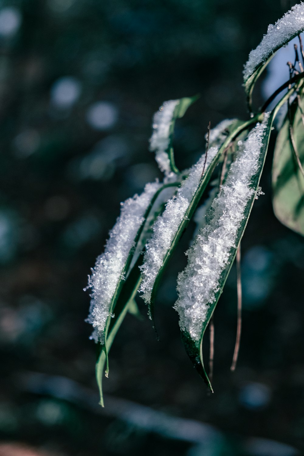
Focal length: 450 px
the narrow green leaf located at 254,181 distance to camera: 14.9 centimetres
